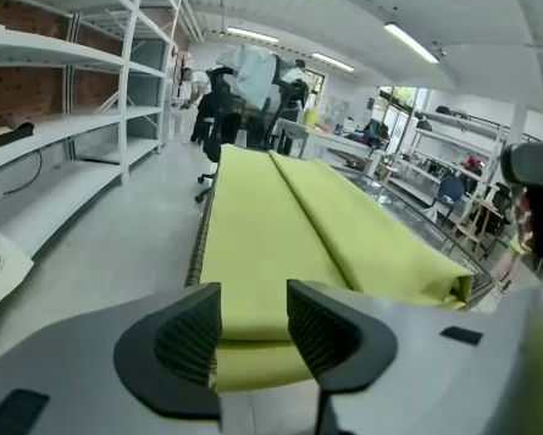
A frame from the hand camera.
[request] Which one is more distant from the lens: the spot at (x=154, y=128) or the spot at (x=266, y=193)?
[reply] The spot at (x=154, y=128) is the farther one.
[request] Depth to the spot at (x=397, y=67), please. (Unit: centimeters)
[reply] I'd estimate 308 cm.
[request] Given the spot at (x=170, y=78) and the spot at (x=271, y=224), return the one closer to the camera.
[reply] The closer one is the spot at (x=271, y=224).
[request] Work out whether the spot at (x=341, y=53) or the spot at (x=352, y=176) is the more distant one.
[reply] That's the spot at (x=341, y=53).
